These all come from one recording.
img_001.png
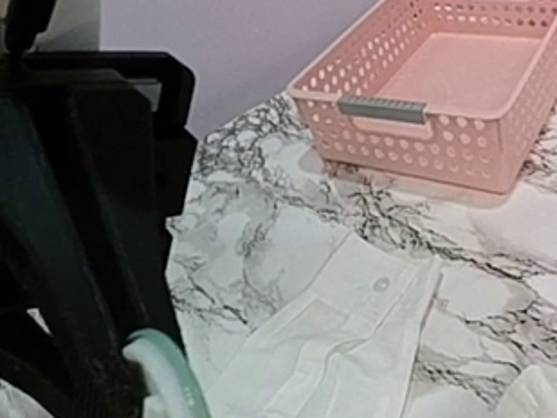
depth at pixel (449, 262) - 446 mm.
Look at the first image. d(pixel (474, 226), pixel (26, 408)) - 388 mm.
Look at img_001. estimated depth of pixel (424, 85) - 644 mm.
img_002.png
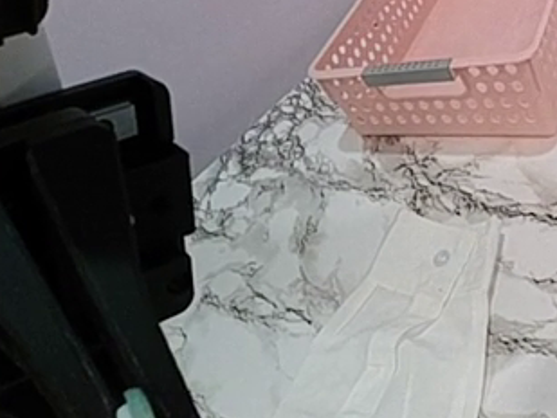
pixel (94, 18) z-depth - 598 mm.
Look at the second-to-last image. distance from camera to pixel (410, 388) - 373 mm.
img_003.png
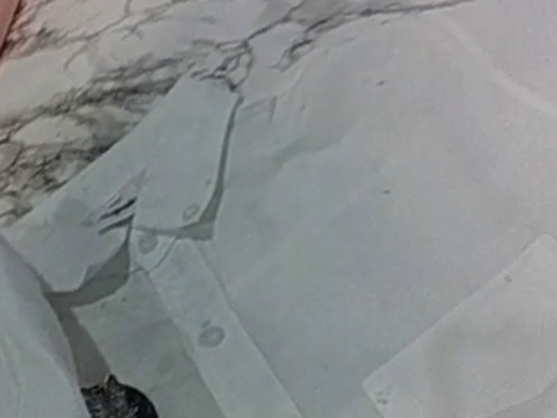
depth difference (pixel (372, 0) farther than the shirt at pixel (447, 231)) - 101 mm.
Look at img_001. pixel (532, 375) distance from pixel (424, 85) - 433 mm.
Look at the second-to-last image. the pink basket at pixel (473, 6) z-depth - 616 mm.
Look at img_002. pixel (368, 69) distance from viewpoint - 475 mm.
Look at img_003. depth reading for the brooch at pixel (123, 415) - 269 mm.
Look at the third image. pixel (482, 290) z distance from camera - 261 mm.
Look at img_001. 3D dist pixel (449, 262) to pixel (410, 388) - 112 mm.
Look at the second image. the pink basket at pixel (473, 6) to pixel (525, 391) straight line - 439 mm.
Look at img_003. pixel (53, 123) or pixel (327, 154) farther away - Pixel (53, 123).
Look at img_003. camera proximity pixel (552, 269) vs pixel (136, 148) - Pixel (552, 269).
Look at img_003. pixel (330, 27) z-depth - 380 mm.
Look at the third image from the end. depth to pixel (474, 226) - 466 mm.
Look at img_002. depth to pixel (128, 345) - 100 mm.
